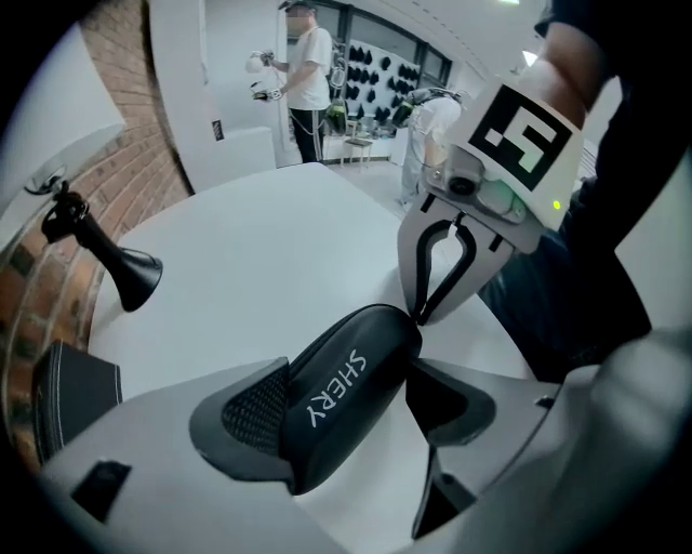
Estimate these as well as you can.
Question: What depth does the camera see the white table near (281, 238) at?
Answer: 22 cm

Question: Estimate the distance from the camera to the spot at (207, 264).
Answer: 19 cm

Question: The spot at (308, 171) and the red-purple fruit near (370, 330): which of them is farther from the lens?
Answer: I can't spot any red-purple fruit.

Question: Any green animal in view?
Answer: Nope

